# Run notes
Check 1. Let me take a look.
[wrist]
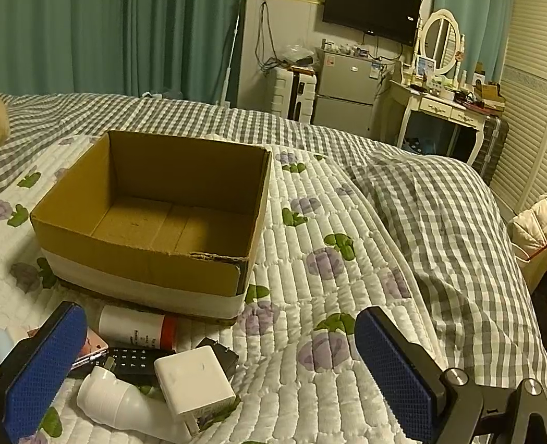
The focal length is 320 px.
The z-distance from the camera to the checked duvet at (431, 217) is 36 centimeters.
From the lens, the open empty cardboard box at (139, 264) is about 26 centimeters away.
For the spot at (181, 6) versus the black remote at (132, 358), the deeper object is the spot at (181, 6).
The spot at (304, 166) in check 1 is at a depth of 58 centimeters.
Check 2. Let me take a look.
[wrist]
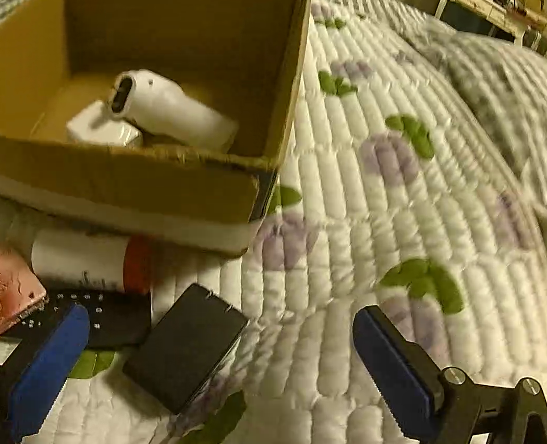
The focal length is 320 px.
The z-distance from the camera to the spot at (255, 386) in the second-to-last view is 24 centimeters.
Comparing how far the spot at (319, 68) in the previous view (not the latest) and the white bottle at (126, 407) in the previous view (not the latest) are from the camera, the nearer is the white bottle at (126, 407) in the previous view (not the latest).
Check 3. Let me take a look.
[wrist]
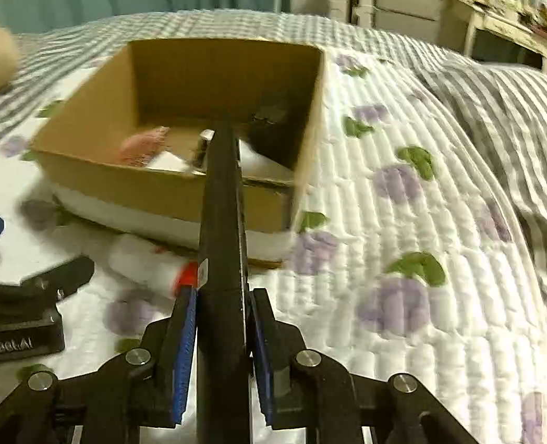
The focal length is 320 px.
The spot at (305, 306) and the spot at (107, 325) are 16 centimeters apart.
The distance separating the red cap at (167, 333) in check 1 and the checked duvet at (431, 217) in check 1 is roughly 32 centimeters.
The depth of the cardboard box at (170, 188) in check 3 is 19 centimeters.
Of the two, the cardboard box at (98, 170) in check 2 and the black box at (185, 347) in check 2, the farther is the black box.
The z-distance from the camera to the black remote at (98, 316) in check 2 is 17 centimeters.
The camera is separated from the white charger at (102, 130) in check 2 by 21 centimeters.
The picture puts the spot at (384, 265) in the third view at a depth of 22 centimeters.
